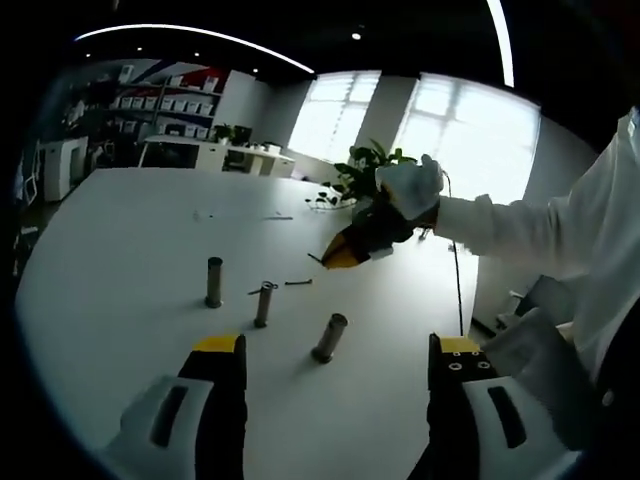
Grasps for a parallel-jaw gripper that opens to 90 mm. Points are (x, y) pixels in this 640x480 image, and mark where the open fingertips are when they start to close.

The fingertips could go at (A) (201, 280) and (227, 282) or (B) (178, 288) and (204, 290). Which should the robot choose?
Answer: A

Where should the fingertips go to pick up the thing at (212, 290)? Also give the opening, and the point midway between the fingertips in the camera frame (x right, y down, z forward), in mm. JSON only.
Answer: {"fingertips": [[198, 281], [230, 283]], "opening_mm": 41, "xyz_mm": [-146, 47, 228]}

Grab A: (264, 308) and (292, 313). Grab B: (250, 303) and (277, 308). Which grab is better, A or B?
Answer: B

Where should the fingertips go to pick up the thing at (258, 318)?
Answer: [[248, 296], [280, 311]]

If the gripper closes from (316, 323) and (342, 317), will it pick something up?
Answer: No

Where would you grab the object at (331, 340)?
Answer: [[315, 334], [344, 340]]

